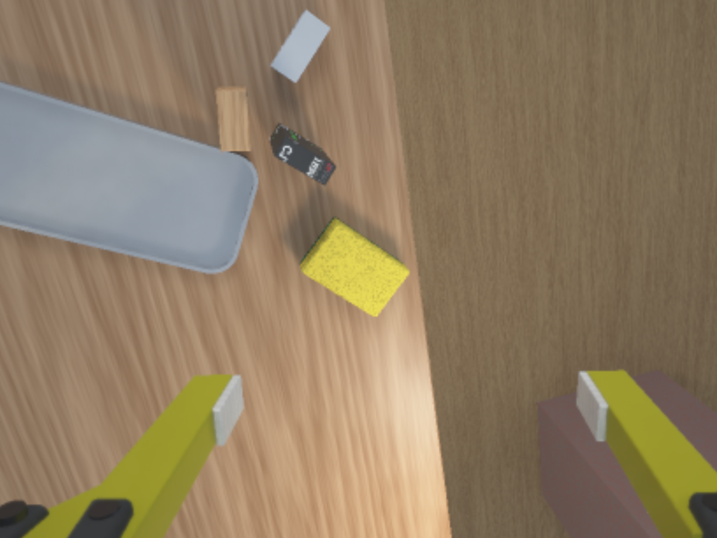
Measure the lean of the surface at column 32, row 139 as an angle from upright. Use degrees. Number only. 90
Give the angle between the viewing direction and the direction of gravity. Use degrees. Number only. 22
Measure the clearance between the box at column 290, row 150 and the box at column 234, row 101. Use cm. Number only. 1.7
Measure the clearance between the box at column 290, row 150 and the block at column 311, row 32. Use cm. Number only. 4.0
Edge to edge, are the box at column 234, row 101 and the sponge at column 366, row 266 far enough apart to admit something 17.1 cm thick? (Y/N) N.
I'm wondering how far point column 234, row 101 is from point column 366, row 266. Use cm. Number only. 20.7
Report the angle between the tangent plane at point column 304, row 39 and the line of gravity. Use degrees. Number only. 90
